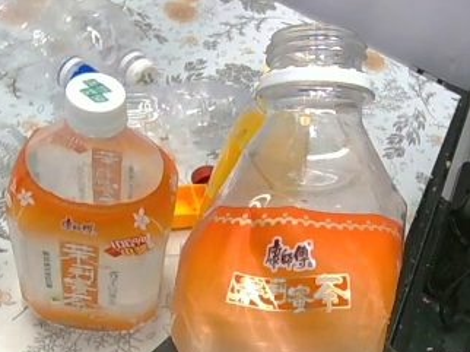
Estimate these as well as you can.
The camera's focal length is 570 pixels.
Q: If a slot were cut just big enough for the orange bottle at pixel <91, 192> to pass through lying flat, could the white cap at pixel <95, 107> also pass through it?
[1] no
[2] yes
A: 2
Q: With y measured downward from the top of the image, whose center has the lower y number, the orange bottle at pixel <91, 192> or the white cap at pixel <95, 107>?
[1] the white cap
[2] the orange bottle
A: 1
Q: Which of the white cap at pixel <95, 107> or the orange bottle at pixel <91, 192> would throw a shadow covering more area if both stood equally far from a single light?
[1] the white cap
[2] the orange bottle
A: 2
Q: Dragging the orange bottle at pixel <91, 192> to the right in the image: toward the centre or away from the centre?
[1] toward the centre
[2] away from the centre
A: 1
